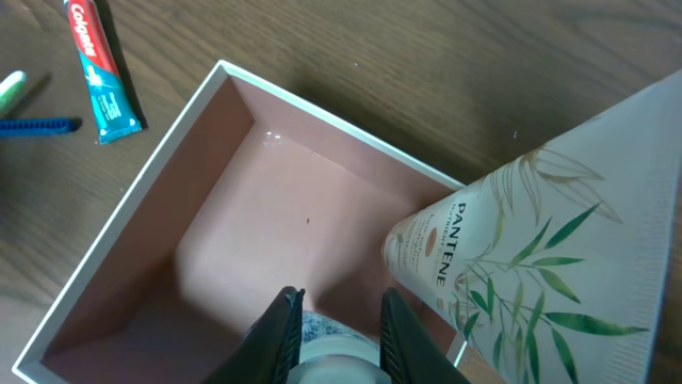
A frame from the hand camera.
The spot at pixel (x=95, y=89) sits 10.9 in from the camera.
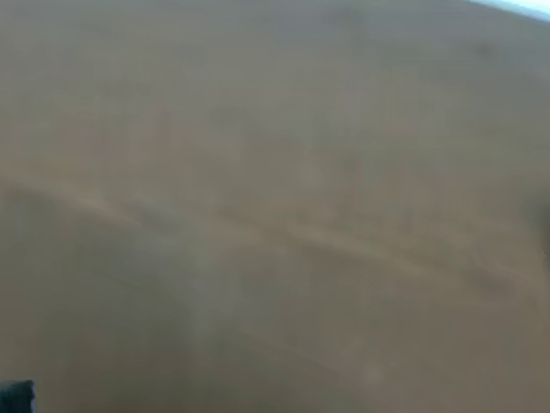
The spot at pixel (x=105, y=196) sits 12.6 in from the camera.
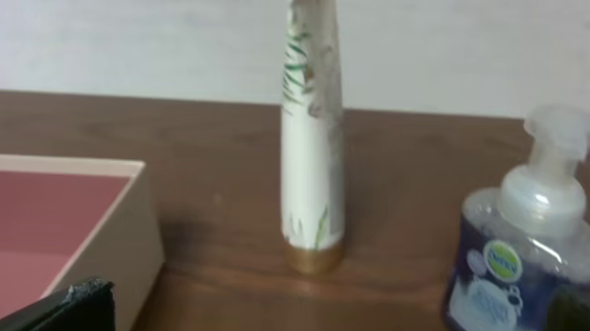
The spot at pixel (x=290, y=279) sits 13.4 in from the camera.
